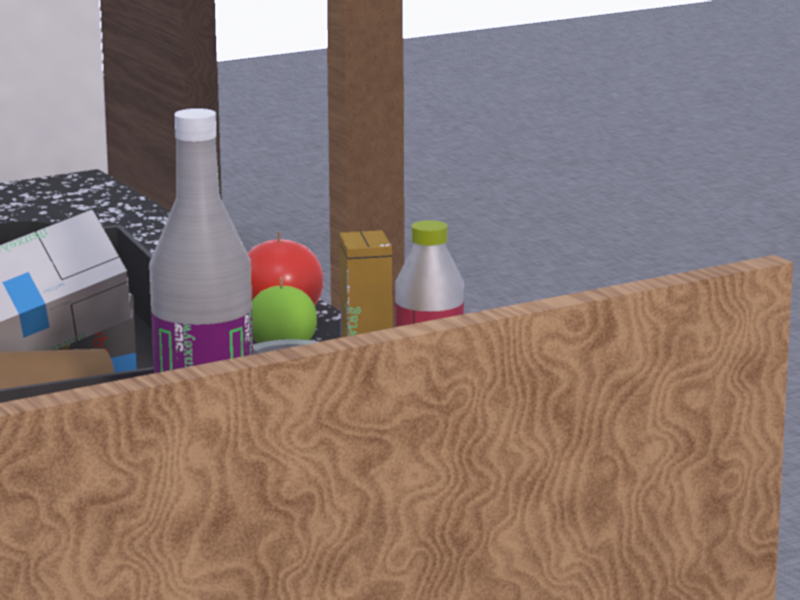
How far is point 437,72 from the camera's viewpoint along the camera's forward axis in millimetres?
6773

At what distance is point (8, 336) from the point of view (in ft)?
6.091

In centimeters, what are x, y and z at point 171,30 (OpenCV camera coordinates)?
(-47.7, -56.2, 471.8)

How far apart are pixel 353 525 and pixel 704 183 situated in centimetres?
423.8

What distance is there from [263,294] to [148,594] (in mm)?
689

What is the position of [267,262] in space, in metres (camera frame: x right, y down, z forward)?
(-0.123, -0.035, 2.104)

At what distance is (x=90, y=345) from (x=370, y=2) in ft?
5.498

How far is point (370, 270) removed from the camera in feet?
5.897

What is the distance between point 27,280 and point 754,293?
62.6 centimetres

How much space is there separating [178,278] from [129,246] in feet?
1.606

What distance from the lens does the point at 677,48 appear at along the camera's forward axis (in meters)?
7.078

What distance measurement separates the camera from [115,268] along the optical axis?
1.868 metres

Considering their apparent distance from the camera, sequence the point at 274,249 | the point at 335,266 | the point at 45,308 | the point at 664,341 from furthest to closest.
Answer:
the point at 335,266
the point at 274,249
the point at 45,308
the point at 664,341

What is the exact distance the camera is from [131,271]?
2153 mm

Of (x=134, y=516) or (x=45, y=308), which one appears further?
(x=45, y=308)

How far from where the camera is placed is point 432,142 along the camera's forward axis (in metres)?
5.983

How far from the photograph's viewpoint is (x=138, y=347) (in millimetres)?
2067

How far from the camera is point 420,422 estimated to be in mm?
1450

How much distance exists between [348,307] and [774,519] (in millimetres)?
387

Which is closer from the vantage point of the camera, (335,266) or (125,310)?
(125,310)

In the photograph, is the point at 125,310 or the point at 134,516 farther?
the point at 125,310

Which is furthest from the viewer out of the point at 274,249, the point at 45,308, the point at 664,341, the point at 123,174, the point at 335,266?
the point at 123,174

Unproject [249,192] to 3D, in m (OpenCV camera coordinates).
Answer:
(-0.368, -0.263, 5.530)
